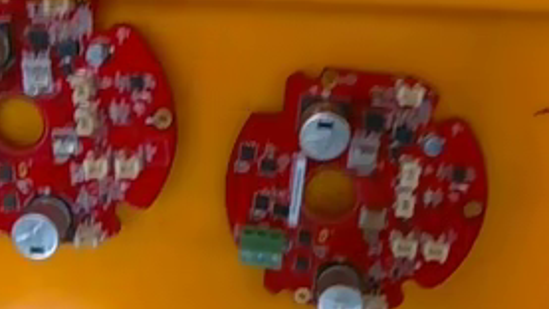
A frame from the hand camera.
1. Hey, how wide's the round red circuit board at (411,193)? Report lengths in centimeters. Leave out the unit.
9.1
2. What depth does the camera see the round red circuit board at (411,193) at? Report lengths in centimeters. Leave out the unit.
27.0
